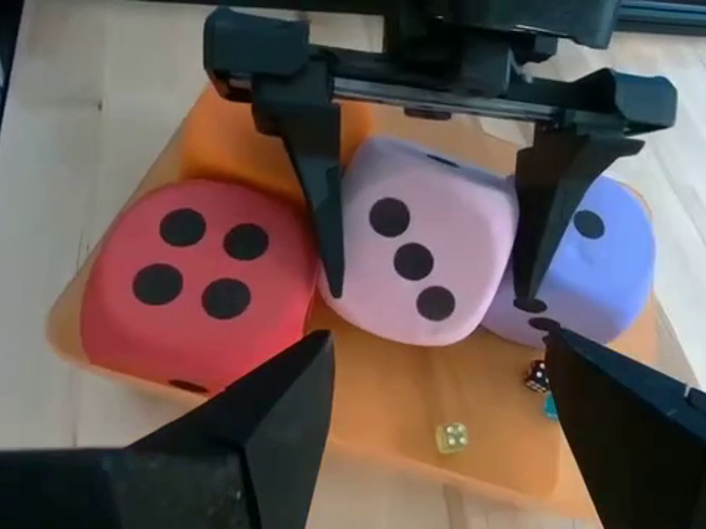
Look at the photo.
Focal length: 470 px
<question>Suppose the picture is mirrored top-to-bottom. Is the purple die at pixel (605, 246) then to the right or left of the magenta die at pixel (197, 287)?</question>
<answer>right</answer>
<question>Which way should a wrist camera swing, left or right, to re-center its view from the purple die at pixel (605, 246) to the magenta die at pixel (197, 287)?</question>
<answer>left</answer>
